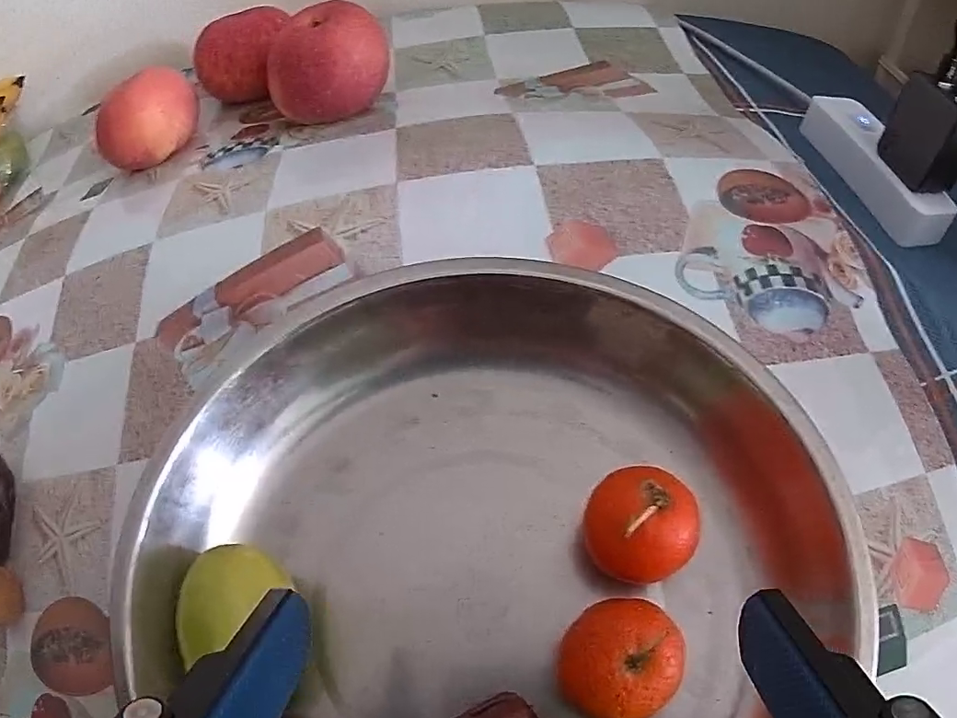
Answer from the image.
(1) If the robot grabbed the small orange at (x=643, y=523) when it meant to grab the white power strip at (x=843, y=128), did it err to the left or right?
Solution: left
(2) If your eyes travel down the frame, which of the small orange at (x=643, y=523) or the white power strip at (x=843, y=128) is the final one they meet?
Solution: the small orange
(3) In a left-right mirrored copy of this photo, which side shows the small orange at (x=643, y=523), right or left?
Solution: left
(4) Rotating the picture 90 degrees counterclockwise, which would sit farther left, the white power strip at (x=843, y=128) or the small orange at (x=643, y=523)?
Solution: the white power strip
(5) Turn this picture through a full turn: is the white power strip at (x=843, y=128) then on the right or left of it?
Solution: right
